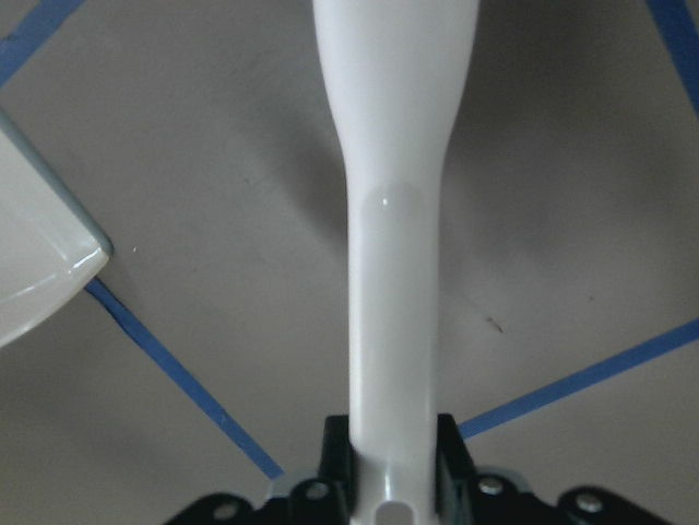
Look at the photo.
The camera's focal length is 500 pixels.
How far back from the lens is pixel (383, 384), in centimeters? 13.3
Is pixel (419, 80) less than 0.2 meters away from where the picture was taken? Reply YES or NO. YES.
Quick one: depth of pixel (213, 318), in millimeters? 225
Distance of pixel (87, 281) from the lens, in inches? 8.7
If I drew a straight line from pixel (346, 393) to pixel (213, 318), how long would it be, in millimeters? 70
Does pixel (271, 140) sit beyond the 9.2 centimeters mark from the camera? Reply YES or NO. YES.
